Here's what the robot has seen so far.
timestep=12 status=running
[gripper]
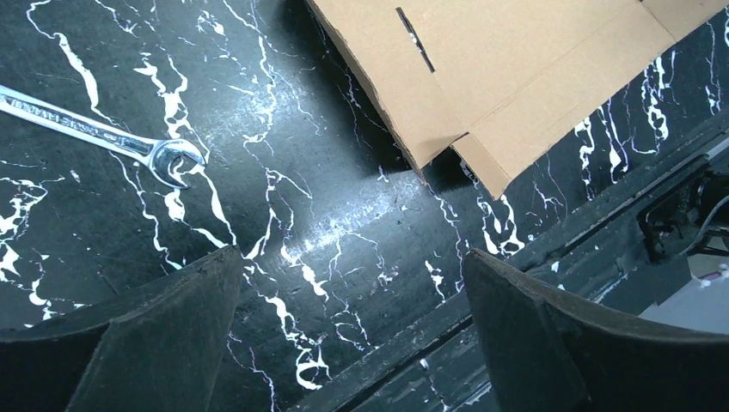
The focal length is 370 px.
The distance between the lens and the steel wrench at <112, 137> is 24.8 centimeters.
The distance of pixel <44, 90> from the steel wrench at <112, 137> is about 4.7 centimeters.
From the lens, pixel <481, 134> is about 33.6 centimeters away.
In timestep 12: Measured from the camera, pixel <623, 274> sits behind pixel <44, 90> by 17.8 centimeters.
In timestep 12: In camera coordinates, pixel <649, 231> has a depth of 41.3 centimeters.
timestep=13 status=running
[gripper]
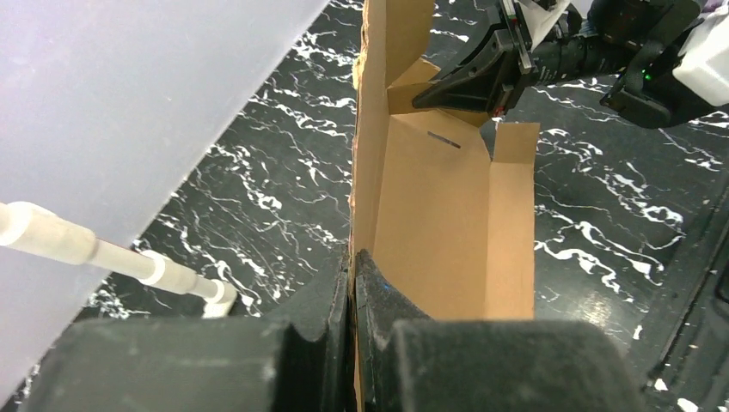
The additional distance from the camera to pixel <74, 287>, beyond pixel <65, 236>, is 30.0 centimeters.
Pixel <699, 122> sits 50.4 centimeters from the camera.
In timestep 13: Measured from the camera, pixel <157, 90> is 57.1 centimeters away.
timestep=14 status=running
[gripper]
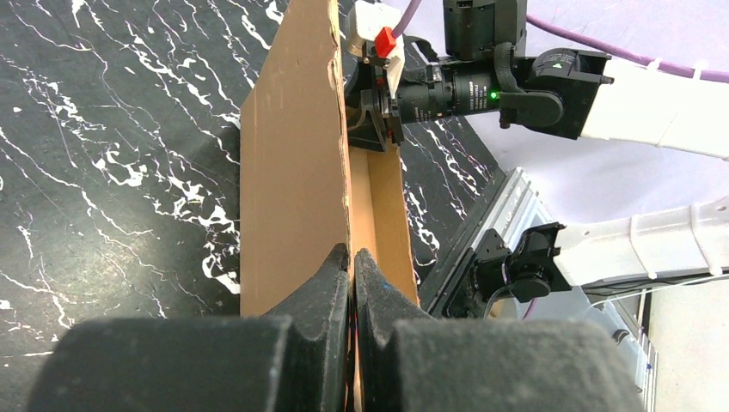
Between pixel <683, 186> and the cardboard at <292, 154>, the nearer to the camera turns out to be the cardboard at <292, 154>.
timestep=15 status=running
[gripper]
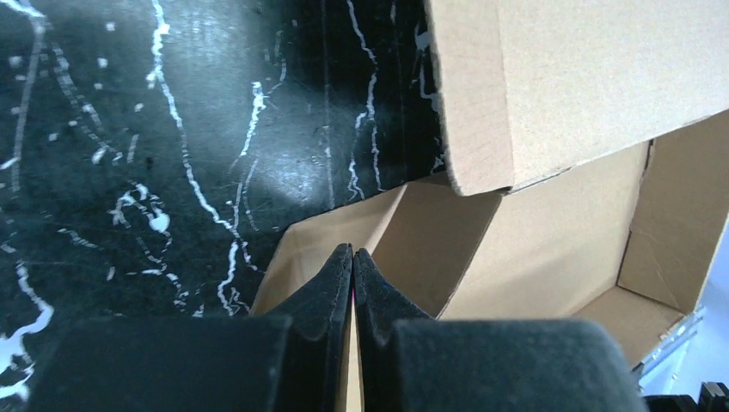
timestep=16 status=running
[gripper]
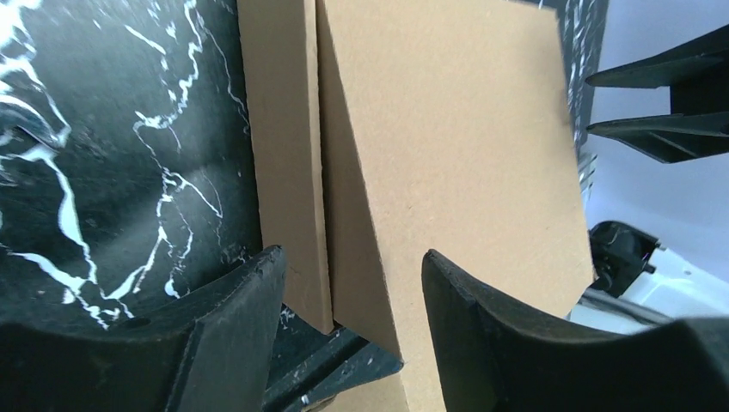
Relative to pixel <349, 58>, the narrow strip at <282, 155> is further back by 3.2 centimeters.
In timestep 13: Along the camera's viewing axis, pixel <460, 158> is 48.0 centimeters out.
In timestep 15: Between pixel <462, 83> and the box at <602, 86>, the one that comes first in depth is pixel <462, 83>.
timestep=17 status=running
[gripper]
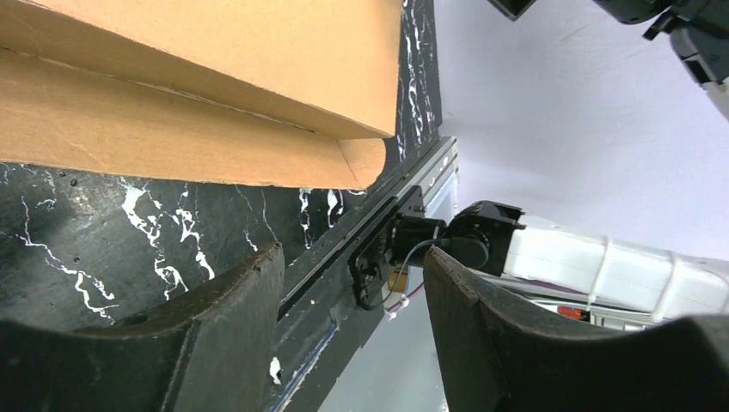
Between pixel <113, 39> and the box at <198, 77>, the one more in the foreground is pixel <113, 39>.
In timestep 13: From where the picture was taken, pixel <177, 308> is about 58.8 centimeters away.
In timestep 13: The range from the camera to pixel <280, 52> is 72.7 centimeters.
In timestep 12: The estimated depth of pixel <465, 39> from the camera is 32.7 centimeters.
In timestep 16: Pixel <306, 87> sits 16.0 centimeters from the camera.
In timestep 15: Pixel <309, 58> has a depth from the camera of 14.0 centimeters.
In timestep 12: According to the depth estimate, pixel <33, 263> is 24.0 centimeters from the camera.
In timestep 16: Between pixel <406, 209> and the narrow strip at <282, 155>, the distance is 6.9 centimeters.
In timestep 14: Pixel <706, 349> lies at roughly 233.3 centimeters from the camera.
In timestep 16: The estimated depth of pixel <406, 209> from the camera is 17.8 centimeters.
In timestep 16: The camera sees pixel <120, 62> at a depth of 16.3 centimeters.
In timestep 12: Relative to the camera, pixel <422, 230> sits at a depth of 32.9 centimeters.
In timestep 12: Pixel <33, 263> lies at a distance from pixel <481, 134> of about 35.4 centimeters.
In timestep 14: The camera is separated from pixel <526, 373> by 3.0 centimeters.
